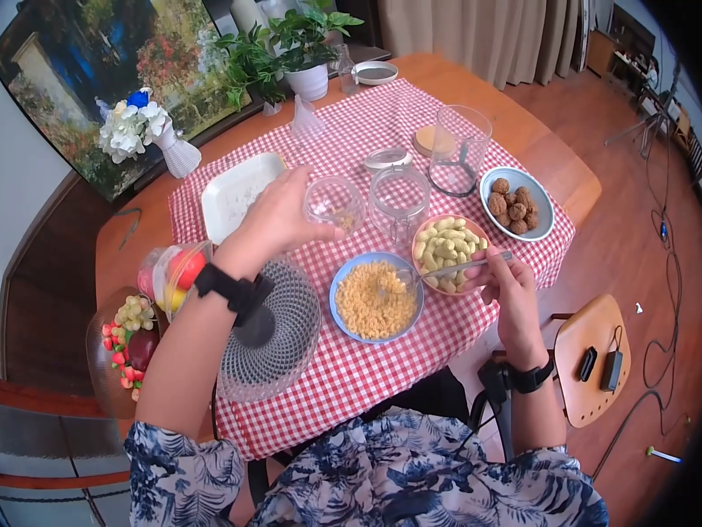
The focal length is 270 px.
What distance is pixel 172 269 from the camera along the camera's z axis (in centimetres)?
38.0

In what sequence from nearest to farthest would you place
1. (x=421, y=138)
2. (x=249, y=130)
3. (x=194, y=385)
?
(x=194, y=385), (x=421, y=138), (x=249, y=130)

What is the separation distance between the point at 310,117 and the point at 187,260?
0.487 metres

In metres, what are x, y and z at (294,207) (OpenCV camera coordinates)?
(-0.062, -0.062, 0.290)

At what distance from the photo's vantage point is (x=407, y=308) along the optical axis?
1.327ft

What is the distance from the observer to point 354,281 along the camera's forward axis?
1.402 ft

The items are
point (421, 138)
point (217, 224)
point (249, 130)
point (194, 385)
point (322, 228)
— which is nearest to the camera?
point (194, 385)

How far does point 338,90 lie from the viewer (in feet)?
2.278

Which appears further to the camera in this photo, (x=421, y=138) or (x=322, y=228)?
(x=421, y=138)

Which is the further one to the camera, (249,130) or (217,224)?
(249,130)

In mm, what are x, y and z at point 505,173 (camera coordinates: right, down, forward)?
(312, -172, 450)

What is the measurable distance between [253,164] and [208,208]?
147mm

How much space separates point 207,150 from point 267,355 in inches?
25.80

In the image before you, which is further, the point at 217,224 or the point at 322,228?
the point at 217,224

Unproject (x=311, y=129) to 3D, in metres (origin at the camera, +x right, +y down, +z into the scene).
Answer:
(-0.092, -0.340, 0.622)

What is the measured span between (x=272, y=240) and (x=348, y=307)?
18.8cm

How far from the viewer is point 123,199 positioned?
0.641 meters

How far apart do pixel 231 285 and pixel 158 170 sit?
2.336 feet

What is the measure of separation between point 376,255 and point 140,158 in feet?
2.559

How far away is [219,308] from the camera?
23.1cm

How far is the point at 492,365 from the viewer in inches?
11.92

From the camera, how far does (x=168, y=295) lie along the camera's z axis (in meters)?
0.372

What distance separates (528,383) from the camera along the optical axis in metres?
0.267
